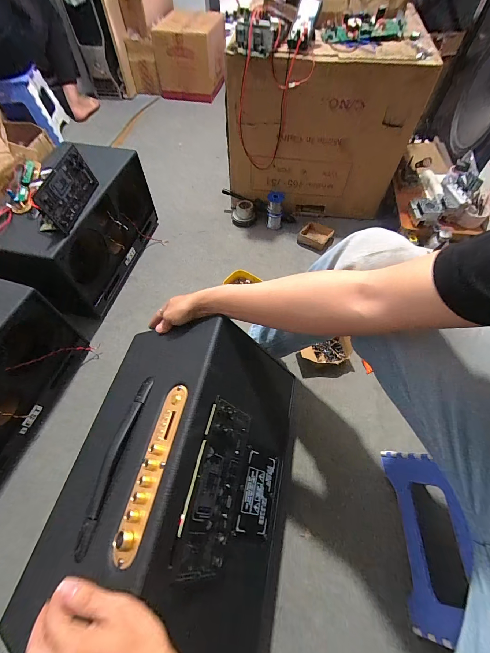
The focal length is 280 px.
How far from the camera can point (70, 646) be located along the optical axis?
25.8 centimetres

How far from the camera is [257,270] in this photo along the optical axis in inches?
41.68

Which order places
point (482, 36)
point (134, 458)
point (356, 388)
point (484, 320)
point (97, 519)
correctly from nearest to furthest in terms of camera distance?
point (484, 320), point (97, 519), point (134, 458), point (356, 388), point (482, 36)

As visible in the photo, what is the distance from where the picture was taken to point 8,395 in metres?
0.687

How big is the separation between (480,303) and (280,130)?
35.56 inches

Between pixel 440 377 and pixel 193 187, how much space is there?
1.271 m

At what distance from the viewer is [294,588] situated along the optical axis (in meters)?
0.589

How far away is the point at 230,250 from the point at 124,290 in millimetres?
413

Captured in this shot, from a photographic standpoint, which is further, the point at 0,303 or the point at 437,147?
the point at 437,147

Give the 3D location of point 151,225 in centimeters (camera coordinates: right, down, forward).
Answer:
(-36.3, -39.3, 110.2)

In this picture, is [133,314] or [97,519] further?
[133,314]

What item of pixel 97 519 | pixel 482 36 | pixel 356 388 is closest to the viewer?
pixel 97 519

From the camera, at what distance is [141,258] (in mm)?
1065

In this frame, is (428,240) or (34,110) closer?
(428,240)

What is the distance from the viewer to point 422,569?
538 mm

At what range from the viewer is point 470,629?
1.046ft

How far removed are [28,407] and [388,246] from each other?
885 mm

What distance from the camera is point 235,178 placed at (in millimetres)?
1074

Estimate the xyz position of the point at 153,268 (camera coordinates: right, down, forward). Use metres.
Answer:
(-0.334, -0.213, 1.043)

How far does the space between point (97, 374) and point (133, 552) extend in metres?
0.581

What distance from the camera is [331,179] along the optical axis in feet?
3.557

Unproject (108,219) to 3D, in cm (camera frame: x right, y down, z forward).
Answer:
(-43.6, -34.4, 91.1)

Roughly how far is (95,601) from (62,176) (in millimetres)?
848
